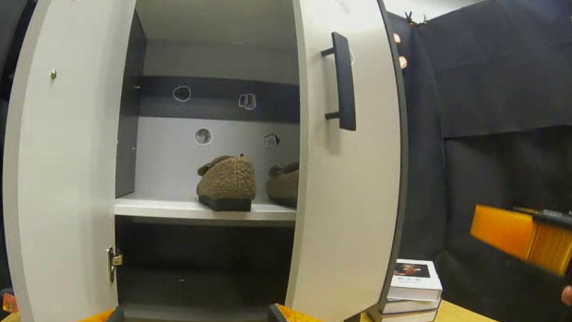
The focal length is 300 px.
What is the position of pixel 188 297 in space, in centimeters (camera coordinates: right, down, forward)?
(-16.9, 29.1, 47.3)

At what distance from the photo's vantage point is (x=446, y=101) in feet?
3.92

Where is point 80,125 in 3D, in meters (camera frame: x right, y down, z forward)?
(-0.213, -0.048, 0.255)

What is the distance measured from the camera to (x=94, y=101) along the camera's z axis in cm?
29.1

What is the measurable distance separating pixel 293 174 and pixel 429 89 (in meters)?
1.03

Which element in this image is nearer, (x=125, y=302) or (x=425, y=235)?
(x=125, y=302)

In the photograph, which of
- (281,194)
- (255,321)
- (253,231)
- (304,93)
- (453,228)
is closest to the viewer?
(304,93)

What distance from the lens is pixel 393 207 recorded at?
48.7 centimetres

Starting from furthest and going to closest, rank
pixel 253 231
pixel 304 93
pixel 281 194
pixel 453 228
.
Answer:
pixel 453 228 → pixel 253 231 → pixel 281 194 → pixel 304 93

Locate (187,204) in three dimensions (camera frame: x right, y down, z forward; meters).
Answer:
(-0.164, 0.083, 0.470)

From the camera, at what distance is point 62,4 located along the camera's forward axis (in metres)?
0.17

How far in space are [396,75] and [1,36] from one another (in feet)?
4.13

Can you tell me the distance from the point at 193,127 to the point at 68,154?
472 mm

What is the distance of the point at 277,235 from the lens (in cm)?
73.4

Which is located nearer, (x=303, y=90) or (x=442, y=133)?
(x=303, y=90)

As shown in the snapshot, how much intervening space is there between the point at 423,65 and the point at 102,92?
1320 mm

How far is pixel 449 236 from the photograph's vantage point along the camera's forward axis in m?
1.15

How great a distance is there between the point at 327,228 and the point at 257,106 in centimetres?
46.1

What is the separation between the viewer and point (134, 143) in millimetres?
613

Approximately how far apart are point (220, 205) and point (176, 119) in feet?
1.20

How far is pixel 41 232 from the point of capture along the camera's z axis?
0.554 feet

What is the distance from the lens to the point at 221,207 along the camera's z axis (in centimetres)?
41.8

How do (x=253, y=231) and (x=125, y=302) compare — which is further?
(x=253, y=231)
